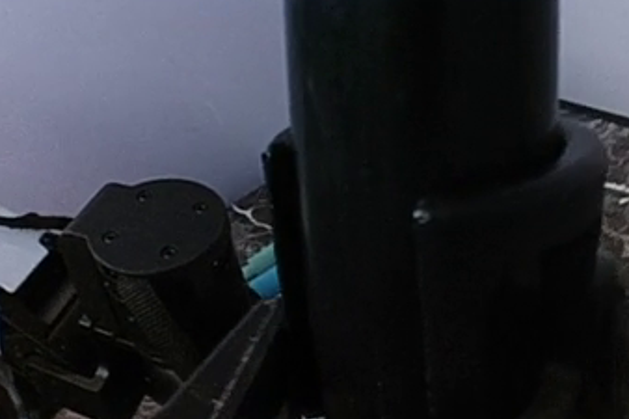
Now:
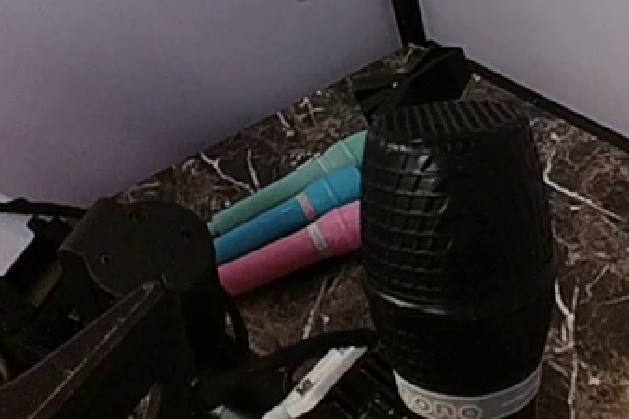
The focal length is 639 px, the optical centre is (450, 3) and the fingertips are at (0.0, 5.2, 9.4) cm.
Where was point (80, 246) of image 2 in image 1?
[81, 228]
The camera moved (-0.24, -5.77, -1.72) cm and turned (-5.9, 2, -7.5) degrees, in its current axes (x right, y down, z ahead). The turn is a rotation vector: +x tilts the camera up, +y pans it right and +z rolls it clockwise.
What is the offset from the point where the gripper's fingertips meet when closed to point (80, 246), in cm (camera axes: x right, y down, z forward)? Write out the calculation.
In image 1: (81, 228)
Lens distortion: too large to triangulate
Depth ≈ 22.9 cm
Right of the camera ≈ -15.9 cm
Down from the camera ≈ 10.4 cm
Offset = (right, down, depth) − fingertips = (-15.9, 10.4, 22.9) − (0.0, 5.2, 9.4) = (-15.9, 5.2, 13.5) cm
Is that point where the fingertips would close? no
